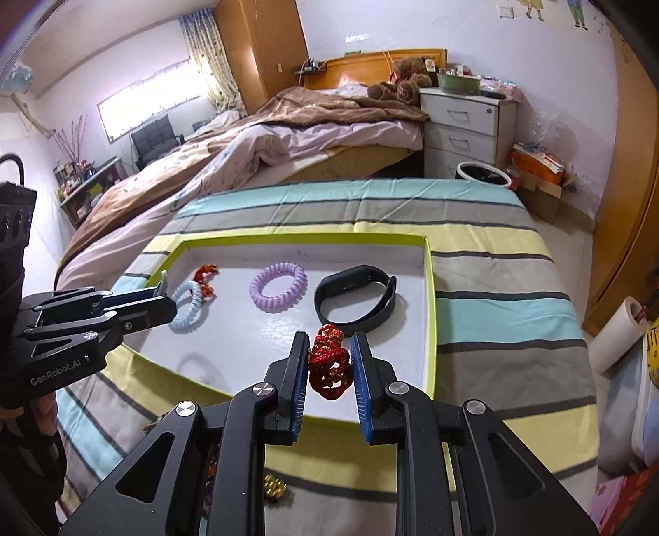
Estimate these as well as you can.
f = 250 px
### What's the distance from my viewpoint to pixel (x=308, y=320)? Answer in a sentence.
The camera is separated from pixel (x=308, y=320) by 20 cm.

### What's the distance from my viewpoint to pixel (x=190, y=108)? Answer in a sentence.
The camera is separated from pixel (x=190, y=108) by 204 cm.

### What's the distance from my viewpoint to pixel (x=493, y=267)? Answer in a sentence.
The camera is separated from pixel (x=493, y=267) by 20 cm.

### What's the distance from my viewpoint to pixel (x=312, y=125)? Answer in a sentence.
The camera is separated from pixel (x=312, y=125) by 90 cm.

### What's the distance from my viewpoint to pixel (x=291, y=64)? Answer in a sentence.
The camera is separated from pixel (x=291, y=64) by 175 cm.

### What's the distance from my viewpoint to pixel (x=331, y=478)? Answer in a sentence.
The camera is separated from pixel (x=331, y=478) by 12 cm.

